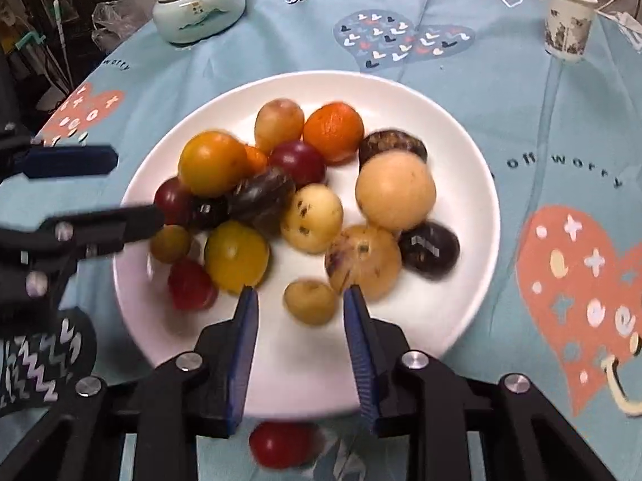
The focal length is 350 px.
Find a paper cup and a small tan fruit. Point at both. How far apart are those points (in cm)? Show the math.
Paper cup: pixel (568, 20), depth ≈ 25.1 cm
Small tan fruit: pixel (310, 303), depth ≈ 17.3 cm
Offset in the image plane ≈ 38.6 cm
Depth offset = 25.1 − 17.3 = 7.8 cm
Distance = √(offset in the image plane² + depth offset²) = √(38.6² + 7.8²) = 39.4 cm
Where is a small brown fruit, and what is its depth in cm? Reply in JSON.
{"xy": [170, 243], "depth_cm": 20.8}
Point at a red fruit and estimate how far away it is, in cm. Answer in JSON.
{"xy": [280, 446], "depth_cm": 13.9}
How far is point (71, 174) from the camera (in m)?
0.148
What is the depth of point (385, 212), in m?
0.171
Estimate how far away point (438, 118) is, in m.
0.224
